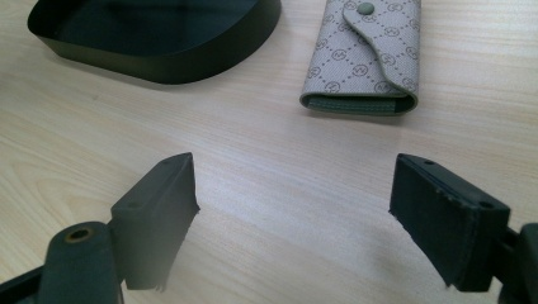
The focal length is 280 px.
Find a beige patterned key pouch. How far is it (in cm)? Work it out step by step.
Position in the image: (360, 82)
Edge pixels: (312, 57), (418, 57)
Apparent size = 418 - 312 = 106 px
True size ≈ 6.0 cm
Depth = focal length × true size / apparent size = 280 × 6.0 / 106 = 15.8 cm
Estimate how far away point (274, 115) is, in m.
0.182
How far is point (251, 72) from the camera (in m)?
0.208
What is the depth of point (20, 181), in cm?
20.9
